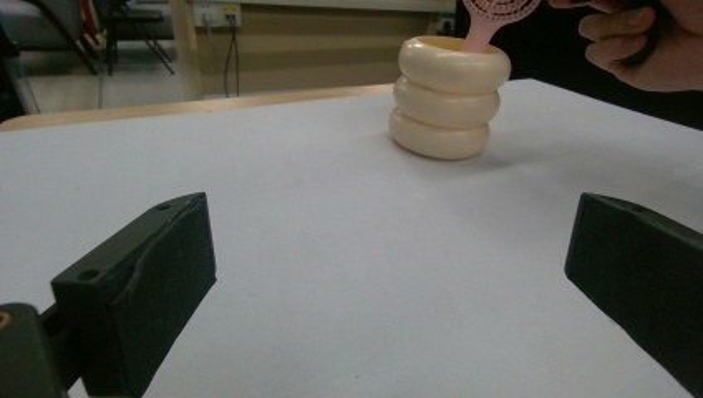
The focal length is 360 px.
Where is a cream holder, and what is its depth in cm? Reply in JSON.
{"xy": [445, 90], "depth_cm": 31.4}
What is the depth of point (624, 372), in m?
0.174
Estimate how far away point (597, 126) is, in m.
0.476
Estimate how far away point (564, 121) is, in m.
0.483
